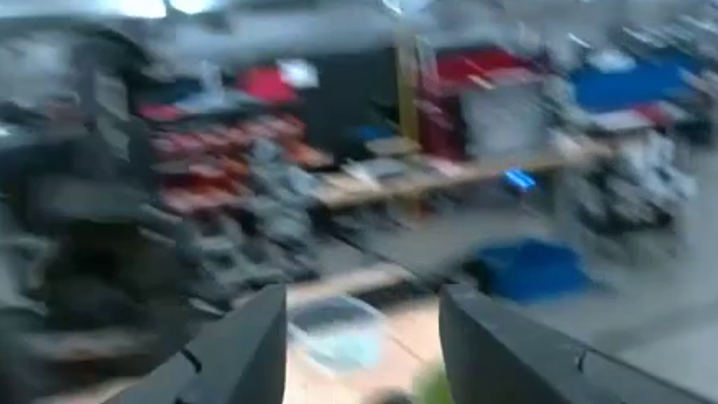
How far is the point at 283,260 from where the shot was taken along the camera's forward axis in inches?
90.66

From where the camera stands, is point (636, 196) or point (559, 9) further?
point (559, 9)

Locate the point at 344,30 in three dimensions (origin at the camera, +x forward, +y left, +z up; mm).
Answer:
(4339, 132, 1383)

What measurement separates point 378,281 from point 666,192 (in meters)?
2.991

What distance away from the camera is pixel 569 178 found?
296.4 cm

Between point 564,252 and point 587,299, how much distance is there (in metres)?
0.298

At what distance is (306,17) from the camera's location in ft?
13.970

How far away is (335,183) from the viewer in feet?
8.596

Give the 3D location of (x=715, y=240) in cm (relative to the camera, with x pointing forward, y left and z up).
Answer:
(333.6, -209.5, -23.2)

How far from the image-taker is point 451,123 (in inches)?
107.19

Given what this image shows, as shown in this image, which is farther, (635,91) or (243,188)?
(635,91)

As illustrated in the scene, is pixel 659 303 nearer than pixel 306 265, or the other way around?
pixel 306 265

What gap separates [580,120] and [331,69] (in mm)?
1939

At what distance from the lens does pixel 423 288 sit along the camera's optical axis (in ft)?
2.518

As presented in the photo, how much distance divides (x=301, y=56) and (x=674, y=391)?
4359 millimetres

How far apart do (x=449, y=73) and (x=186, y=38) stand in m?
2.030

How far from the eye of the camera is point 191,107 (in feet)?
7.045

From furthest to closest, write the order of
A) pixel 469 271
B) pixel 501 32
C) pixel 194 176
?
pixel 501 32 > pixel 194 176 > pixel 469 271

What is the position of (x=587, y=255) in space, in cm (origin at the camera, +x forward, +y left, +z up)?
(338.7, -138.4, -33.0)

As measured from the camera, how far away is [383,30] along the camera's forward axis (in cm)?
442.2

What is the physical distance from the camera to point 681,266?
3027 mm

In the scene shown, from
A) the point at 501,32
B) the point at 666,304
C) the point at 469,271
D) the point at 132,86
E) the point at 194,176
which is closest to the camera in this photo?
the point at 132,86

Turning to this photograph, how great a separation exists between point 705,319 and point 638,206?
3.304ft
